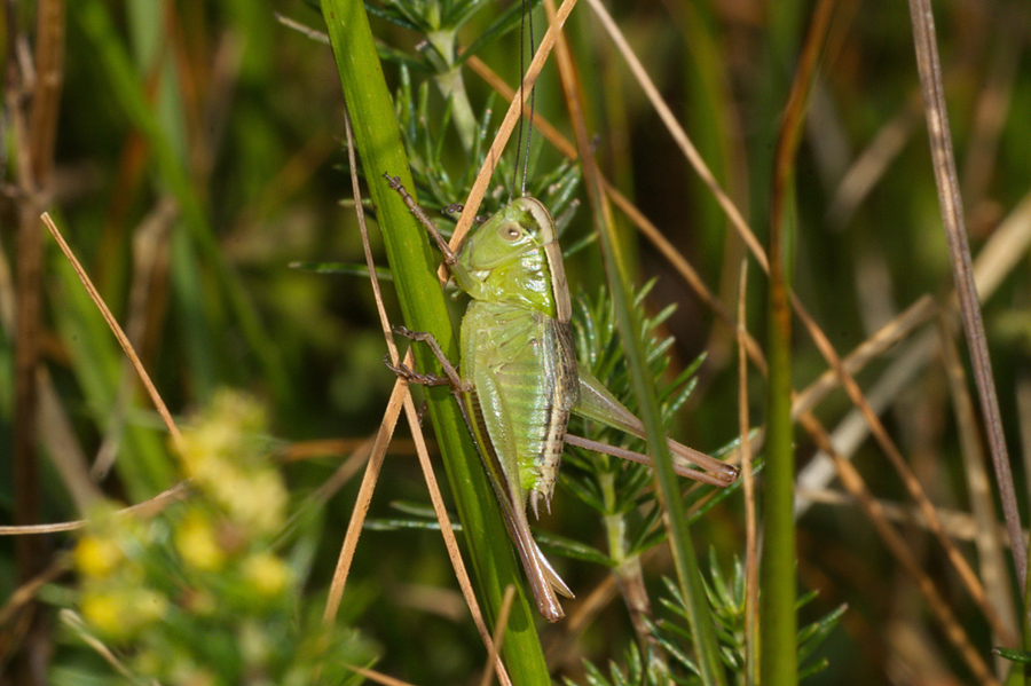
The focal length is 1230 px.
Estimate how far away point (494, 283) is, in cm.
8.2
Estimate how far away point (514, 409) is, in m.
0.08
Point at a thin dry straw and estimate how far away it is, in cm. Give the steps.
Location: (117, 331)
Endpoints: (46, 214), (181, 446)
Apparent size = √((181 - 46)² + (446 - 214)²) = 268 px
Actual size ≈ 1.4 cm
Depth = focal length · actual size / apparent size = 1230 · 1.4 / 268 = 6.4 cm
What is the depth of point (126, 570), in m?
0.05
